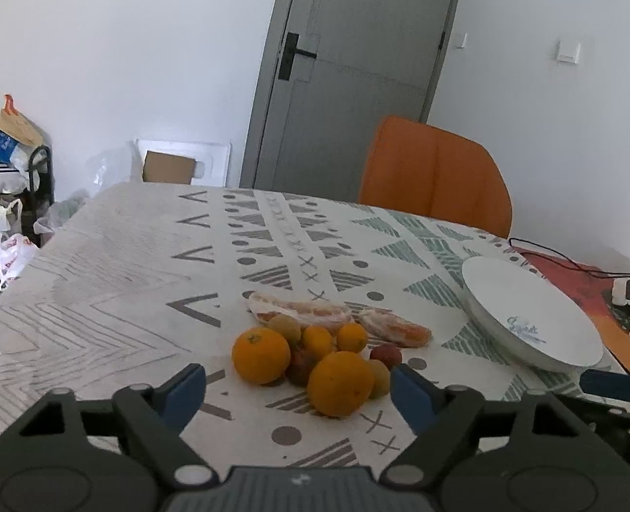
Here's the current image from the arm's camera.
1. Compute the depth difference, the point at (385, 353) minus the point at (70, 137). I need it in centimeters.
-114.1 centimetres
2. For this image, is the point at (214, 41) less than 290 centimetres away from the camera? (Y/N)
Y
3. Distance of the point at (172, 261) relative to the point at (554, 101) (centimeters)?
129.7 centimetres
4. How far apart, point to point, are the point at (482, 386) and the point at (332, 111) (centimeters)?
161.5 centimetres
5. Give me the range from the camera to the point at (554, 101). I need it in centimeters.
97.6 centimetres
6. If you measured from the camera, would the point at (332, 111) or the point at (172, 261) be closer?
The point at (172, 261)
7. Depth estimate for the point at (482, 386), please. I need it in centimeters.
27.1 centimetres
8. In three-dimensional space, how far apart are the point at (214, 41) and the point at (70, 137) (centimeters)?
83.5 centimetres
